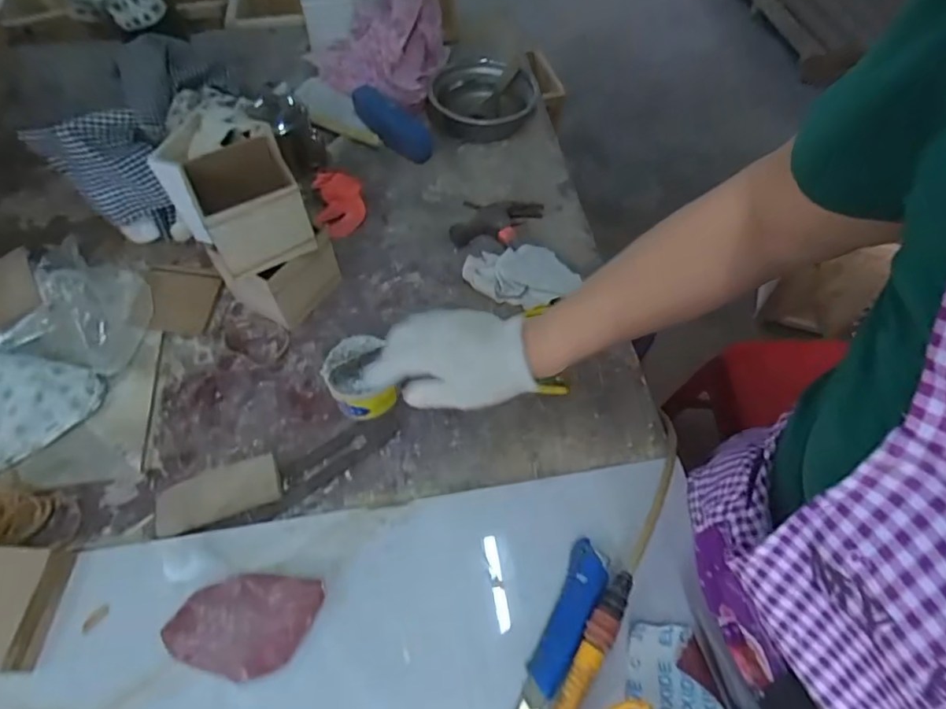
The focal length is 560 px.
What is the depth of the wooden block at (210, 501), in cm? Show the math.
Edges: (154, 516), (278, 471)
Physical size ≈ 13.5 cm
Apparent size = √((278 − 154)² + (516 − 471)²) = 132 px
Depth = focal length × physical size / apparent size = 560 × 13.5 / 132 = 57.3 cm
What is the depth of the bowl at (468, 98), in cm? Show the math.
Edges: (428, 95), (540, 95)
Physical size ≈ 17.9 cm
Apparent size = 540 − 428 = 112 px
Depth = focal length × physical size / apparent size = 560 × 17.9 / 112 = 89.5 cm
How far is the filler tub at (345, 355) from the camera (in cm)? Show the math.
Edges: (346, 337), (369, 419)
Physical size ≈ 9.5 cm
Apparent size = √((369 − 346)² + (419 − 337)²) = 85 px
Depth = focal length × physical size / apparent size = 560 × 9.5 / 85 = 62.6 cm
